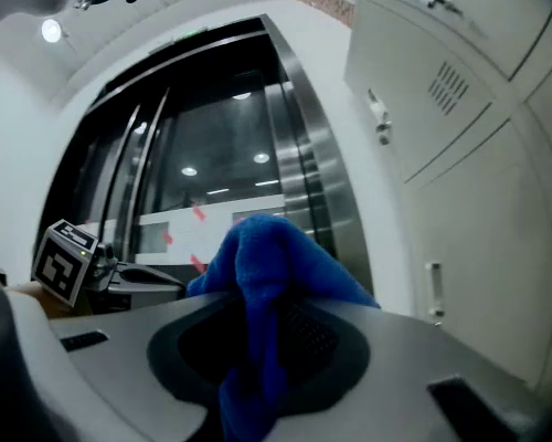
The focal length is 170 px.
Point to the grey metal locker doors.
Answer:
[480,146]

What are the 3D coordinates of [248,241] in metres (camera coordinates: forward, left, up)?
(0.095, 0.015, -0.012)

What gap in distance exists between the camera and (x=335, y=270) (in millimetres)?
98

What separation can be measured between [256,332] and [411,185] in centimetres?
40.9

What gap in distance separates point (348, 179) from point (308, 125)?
0.690ft

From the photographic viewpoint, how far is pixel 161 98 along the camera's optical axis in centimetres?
86.5

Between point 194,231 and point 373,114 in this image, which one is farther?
point 194,231

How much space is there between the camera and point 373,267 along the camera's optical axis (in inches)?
14.82

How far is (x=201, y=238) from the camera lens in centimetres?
63.8

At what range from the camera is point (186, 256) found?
62.4 centimetres

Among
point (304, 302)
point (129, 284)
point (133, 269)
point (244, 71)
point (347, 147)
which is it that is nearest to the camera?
point (304, 302)

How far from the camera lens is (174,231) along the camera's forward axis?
65.3 centimetres

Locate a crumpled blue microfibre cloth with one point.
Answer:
[271, 269]

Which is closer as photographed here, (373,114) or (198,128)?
(373,114)

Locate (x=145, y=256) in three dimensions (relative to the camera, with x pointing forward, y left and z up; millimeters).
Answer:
(636, 597, -178)

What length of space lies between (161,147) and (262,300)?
3.461ft

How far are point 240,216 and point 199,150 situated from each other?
16.71 inches

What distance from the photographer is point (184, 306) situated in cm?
6.9

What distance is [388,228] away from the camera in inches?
15.44
